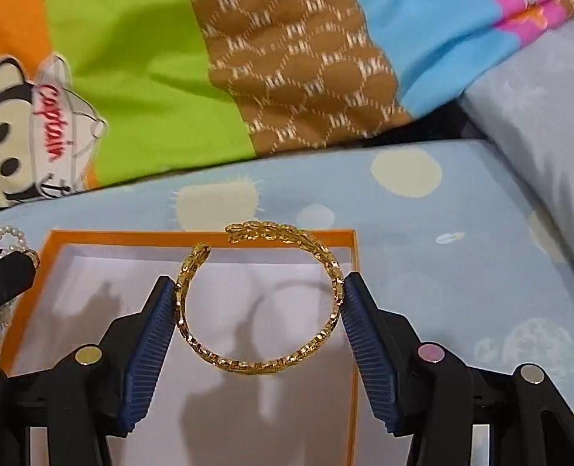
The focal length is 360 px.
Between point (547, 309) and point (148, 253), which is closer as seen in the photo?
point (547, 309)

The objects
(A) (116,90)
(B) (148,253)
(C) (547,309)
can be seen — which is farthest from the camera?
(A) (116,90)

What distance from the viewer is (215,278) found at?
0.214 m

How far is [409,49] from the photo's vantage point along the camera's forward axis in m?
0.244

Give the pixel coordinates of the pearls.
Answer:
(9, 237)

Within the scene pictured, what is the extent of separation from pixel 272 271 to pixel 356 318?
0.118 metres

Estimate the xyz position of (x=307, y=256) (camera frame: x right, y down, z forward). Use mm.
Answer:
(12, 14, 216)

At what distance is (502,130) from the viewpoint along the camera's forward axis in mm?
221

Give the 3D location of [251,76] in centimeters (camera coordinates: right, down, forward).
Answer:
(-2.8, -12.7, 27.5)

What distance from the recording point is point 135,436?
0.530 ft

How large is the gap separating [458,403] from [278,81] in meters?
0.262

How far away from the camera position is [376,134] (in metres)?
0.285

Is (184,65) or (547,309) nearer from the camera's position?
(547,309)

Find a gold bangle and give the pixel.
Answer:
(252, 360)

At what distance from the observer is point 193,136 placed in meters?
0.308

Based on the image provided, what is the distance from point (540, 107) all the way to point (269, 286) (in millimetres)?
231

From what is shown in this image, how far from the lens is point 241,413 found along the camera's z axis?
0.166m

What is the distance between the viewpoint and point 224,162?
0.305 meters

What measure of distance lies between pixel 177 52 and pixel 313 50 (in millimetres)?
125
